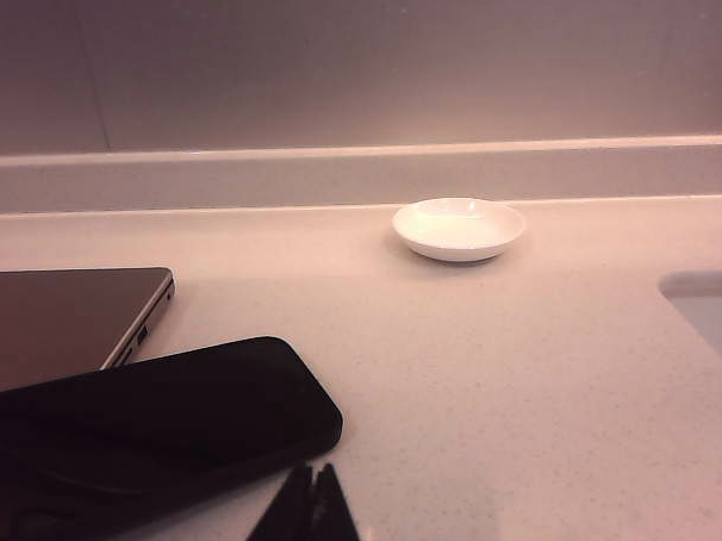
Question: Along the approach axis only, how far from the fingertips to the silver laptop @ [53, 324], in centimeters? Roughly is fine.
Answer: Roughly 18 centimeters

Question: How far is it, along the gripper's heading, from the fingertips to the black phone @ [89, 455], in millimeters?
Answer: Roughly 84 millimeters

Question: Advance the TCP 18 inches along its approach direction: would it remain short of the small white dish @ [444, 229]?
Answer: No

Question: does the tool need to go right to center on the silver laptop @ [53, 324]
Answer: No

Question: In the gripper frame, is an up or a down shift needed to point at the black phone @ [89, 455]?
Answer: Down

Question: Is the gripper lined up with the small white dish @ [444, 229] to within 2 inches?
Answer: No

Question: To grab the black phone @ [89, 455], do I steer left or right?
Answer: Left

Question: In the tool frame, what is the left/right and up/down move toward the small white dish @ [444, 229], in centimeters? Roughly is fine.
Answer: 7 centimeters right, 12 centimeters down

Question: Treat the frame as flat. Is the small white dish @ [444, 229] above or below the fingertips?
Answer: Above

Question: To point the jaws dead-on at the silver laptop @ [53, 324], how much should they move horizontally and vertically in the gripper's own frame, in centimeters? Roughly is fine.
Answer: 17 centimeters left, 10 centimeters down

